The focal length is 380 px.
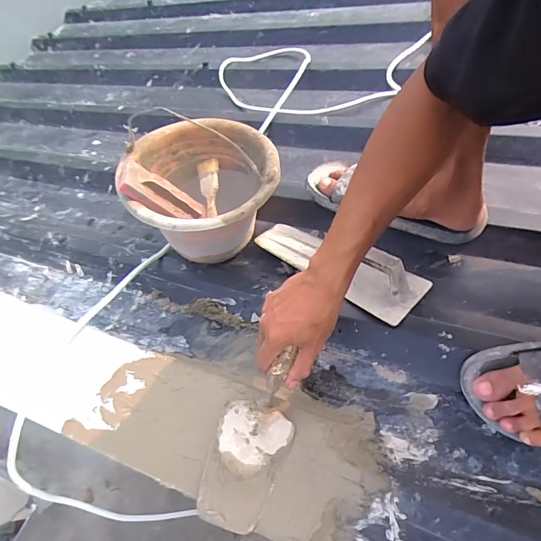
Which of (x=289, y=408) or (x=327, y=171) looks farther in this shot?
(x=327, y=171)

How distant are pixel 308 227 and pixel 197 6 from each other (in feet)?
3.70

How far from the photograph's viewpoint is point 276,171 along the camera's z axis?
1.922 ft

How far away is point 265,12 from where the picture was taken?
48.03 inches

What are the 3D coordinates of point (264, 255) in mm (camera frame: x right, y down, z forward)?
(-11, -26, 685)

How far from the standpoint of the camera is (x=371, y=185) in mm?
390

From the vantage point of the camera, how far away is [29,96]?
1.27 metres

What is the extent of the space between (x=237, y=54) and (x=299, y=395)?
38.61 inches

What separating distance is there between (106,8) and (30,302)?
1.37 metres

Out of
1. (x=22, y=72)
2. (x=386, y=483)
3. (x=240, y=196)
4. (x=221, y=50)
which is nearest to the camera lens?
(x=386, y=483)

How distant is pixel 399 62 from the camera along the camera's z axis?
2.868 feet

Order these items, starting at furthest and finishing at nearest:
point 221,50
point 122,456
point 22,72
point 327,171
1. point 22,72
2. point 221,50
3. point 327,171
4. point 122,456

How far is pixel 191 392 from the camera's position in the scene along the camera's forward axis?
0.51m

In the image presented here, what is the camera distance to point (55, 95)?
1.23 meters

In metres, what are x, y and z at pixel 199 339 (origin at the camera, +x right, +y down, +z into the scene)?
(-0.115, 0.114, 0.627)

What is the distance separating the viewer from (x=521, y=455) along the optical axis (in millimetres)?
442

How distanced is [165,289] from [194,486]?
336mm

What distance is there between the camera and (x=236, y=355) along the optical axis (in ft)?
1.96

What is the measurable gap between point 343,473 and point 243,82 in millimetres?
949

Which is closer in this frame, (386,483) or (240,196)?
(386,483)

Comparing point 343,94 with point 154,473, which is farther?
point 343,94

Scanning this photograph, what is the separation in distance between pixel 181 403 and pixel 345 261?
284 millimetres

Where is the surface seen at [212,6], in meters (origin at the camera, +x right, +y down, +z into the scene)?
(-0.200, -0.912, 1.323)
